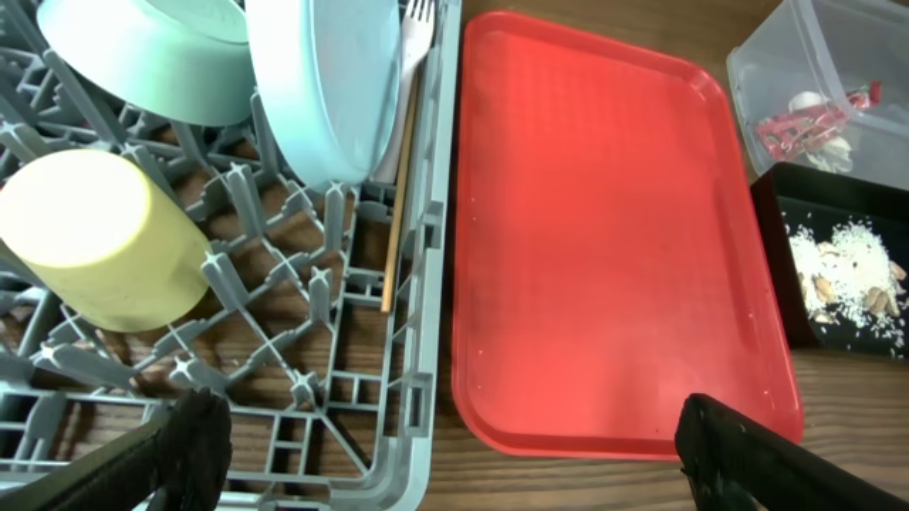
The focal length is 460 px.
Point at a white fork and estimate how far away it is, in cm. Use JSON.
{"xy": [416, 34], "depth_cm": 35.1}
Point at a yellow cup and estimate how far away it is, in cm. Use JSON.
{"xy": [101, 243], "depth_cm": 19.5}
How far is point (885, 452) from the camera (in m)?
0.402
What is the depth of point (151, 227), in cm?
20.8
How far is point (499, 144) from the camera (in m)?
0.411
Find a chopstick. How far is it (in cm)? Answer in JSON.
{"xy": [398, 199], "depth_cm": 33.9}
